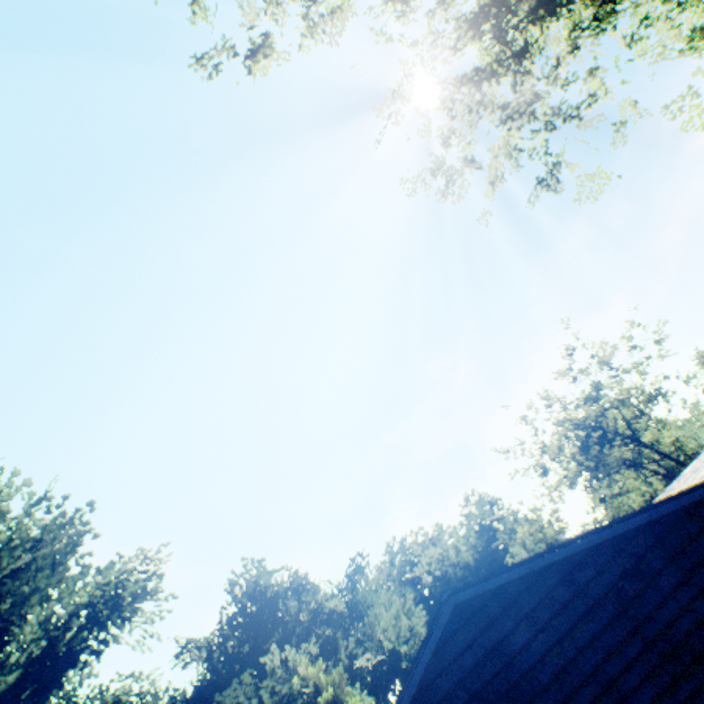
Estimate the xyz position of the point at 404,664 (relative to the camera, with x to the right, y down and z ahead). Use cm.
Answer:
(469, 2836, 4445)

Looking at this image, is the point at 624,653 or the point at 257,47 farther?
the point at 257,47

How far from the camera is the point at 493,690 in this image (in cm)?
817

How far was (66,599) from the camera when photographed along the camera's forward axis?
28.5 m

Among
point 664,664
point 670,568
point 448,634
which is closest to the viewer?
point 664,664

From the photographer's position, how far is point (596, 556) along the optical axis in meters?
8.54

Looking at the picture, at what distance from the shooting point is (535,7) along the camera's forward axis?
43.3 ft

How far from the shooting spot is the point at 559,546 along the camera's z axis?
8.28m

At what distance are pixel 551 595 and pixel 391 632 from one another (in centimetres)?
3874

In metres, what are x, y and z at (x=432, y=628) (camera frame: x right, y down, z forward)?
(1.36, 4.73, 8.42)

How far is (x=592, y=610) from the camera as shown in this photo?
26.9 ft

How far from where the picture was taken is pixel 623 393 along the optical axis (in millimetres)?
47143

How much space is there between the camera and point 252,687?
125 feet

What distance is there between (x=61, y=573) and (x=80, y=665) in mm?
7088

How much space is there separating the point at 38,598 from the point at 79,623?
396 cm

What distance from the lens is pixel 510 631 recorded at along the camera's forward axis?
8.48m

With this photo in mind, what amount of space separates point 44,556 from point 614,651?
28.0m

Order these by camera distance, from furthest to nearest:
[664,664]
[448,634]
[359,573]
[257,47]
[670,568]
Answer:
[359,573], [257,47], [448,634], [670,568], [664,664]

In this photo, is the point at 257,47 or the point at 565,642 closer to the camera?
the point at 565,642

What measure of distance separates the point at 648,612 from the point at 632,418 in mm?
42670

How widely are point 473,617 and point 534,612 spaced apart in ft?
3.42

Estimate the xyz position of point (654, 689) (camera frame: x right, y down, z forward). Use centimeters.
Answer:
(453, 508, 744)

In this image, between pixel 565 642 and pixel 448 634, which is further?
pixel 448 634
